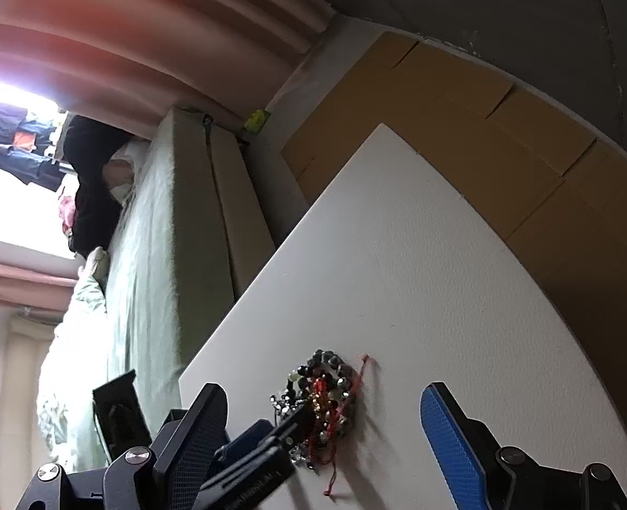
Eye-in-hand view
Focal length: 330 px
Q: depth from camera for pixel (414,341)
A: Roughly 19 cm.
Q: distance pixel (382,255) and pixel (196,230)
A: Roughly 65 cm.
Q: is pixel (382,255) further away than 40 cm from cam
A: No.
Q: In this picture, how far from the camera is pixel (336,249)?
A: Roughly 27 cm.
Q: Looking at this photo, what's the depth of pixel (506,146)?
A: Roughly 62 cm.
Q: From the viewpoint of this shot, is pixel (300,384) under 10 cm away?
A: No.
